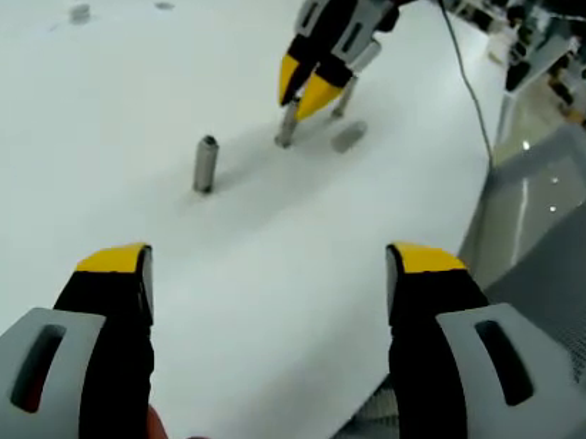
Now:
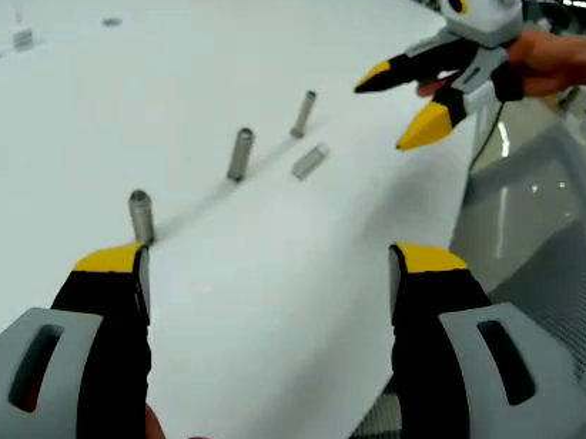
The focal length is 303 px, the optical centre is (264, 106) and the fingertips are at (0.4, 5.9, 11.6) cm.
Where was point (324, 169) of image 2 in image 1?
[361, 146]
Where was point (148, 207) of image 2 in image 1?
[215, 152]
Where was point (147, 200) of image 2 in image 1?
[215, 145]
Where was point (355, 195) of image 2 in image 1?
[389, 171]
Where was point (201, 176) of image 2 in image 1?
[250, 140]
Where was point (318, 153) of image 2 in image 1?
[357, 130]
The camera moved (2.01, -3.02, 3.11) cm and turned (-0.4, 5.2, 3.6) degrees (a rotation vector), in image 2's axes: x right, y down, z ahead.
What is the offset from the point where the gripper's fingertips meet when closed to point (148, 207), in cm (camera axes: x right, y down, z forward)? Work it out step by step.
In image 1: (215, 152)
Lens distortion: too large to triangulate
Depth by eye ≈ 17.6 cm
Right of the camera ≈ -7.4 cm
Down from the camera ≈ 6.4 cm
From the fingertips = (right, down, depth) - fingertips = (-7.4, 6.4, 17.6) - (0.4, 5.9, 11.6) = (-7.8, 0.5, 6.0) cm
Is that point where the fingertips would close? no
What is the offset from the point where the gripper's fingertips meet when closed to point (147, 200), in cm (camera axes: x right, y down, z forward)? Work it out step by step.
In image 1: (215, 145)
Lens distortion: too large to triangulate
Depth by eye ≈ 17.4 cm
Right of the camera ≈ -7.3 cm
Down from the camera ≈ 5.9 cm
From the fingertips = (right, down, depth) - fingertips = (-7.3, 5.9, 17.4) - (0.4, 5.9, 11.6) = (-7.7, 0.0, 5.8) cm
Is that point where the fingertips would close? no
